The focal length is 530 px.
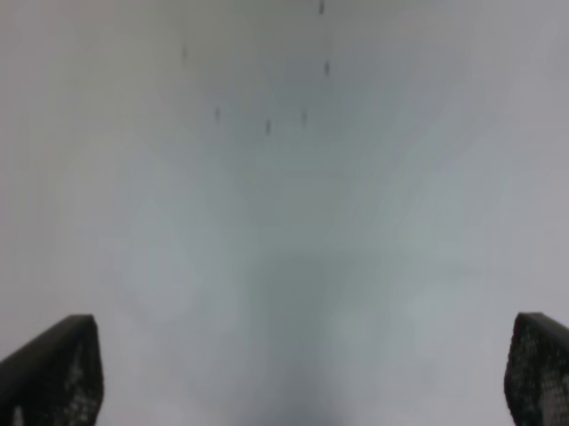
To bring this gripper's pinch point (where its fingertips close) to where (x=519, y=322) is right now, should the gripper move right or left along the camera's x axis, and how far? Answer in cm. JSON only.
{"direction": "right", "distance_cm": 4.5}

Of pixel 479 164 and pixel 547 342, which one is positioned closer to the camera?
pixel 547 342

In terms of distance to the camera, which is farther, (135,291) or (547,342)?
(135,291)

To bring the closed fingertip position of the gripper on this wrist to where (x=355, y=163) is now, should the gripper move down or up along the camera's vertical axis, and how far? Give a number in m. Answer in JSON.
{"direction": "up", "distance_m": 0.059}

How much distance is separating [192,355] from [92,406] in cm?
21.0

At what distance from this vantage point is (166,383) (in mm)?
327

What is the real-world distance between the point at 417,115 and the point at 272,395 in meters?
0.184

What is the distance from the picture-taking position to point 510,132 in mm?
280

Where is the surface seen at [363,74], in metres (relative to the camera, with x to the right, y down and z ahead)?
(0.042, -0.073, 0.277)

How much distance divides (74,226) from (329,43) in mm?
172

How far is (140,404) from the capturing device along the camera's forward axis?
0.331 meters

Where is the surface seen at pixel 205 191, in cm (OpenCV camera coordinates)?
(-4.2, -1.4, 29.5)

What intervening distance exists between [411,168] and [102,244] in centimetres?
17.7

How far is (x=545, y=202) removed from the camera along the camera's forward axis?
0.288m

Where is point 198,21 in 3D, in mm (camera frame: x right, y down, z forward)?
(-43, -99, 274)

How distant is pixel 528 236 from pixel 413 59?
114mm

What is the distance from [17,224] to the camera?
0.305 m

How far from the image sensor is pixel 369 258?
30.1 cm

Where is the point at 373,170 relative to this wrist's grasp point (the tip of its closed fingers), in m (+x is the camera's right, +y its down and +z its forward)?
(0.045, -0.055, 0.169)

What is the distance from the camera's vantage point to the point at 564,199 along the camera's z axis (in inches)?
11.32

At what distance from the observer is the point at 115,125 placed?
28.9 centimetres

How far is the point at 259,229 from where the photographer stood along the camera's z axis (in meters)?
0.300

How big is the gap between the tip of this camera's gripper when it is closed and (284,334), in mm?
199

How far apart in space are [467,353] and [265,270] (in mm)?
127
